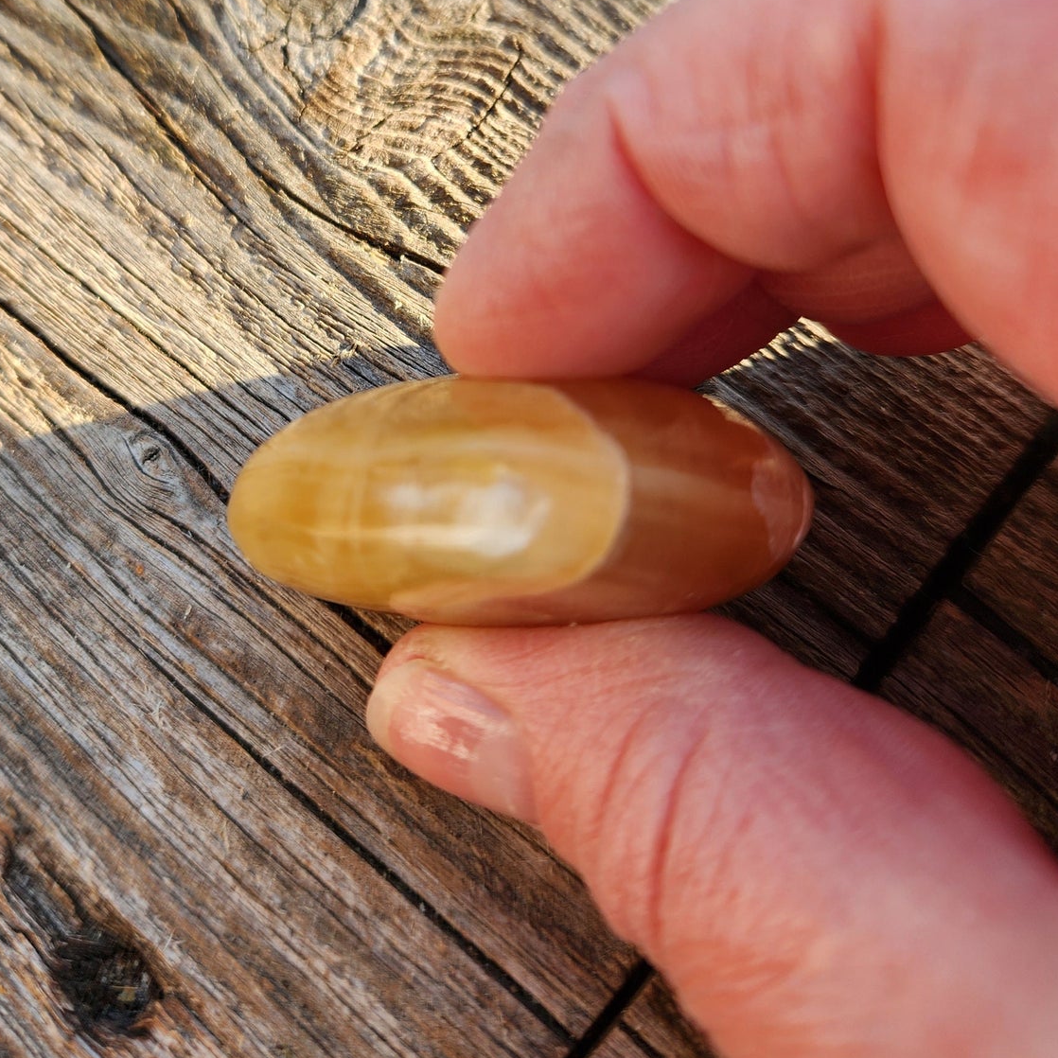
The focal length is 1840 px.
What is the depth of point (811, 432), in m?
0.128
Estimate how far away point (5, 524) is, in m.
0.125
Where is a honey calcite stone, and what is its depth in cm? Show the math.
Pixel: (519, 503)
Opposite edges: (229, 503), (809, 503)
Apparent size = 809 − 229 = 580 px
Actual size ≈ 3.6 cm
Distance from the camera = focal length × actual size ÷ apparent size = 1840 × 3.6 ÷ 580 = 11.4 cm
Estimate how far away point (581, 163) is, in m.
0.121
